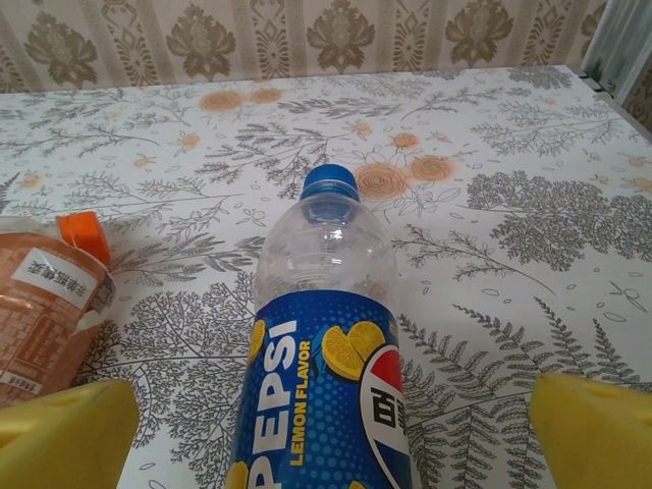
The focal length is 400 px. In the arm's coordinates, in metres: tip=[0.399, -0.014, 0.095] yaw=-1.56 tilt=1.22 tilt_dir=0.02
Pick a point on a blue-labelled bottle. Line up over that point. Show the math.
Blue-labelled bottle: at (320, 425)
Spot straight below the gripper: (336, 430)
Error right in the picture ≈ -0.004 m
Error up in the picture ≈ 0.001 m
Picture right, in the arm's axes = (cos(yaw), sin(yaw)) = (cos(-1.56), sin(-1.56)) = (0.011, -1.000)
Picture up, in the arm's axes = (-sin(yaw), cos(yaw)) = (1.000, 0.011)
Move = error right · picture right + error up · picture up = -0.004 · (0.011, -1.000) + 0.001 · (1.000, 0.011) = (0.001, 0.004) m
Goal = tip + move = (0.399, -0.014) + (0.001, 0.004) = (0.400, -0.010) m
Distance to move = √(0.001² + 0.004²) = 0.004 m
Already lined up (within 0.02 m)? 0.004 < 0.02, so yes
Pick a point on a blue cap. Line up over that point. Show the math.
Blue cap: at (329, 177)
Spot straight below the gripper: (336, 430)
Error right in the picture ≈ -0.001 m
Error up in the picture ≈ 0.130 m
Picture right, in the arm's axes = (cos(yaw), sin(yaw)) = (cos(-1.56), sin(-1.56)) = (0.011, -1.000)
Picture up, in the arm's axes = (-sin(yaw), cos(yaw)) = (1.000, 0.011)
Move = error right · picture right + error up · picture up = -0.001 · (0.011, -1.000) + 0.130 · (1.000, 0.011) = (0.130, 0.002) m
Goal = tip + move = (0.399, -0.014) + (0.130, 0.002) = (0.529, -0.012) m
Distance to move = √(0.130² + 0.002²) = 0.130 m
Already lined up (within 0.02 m)? 0.130 ≥ 0.02, so no
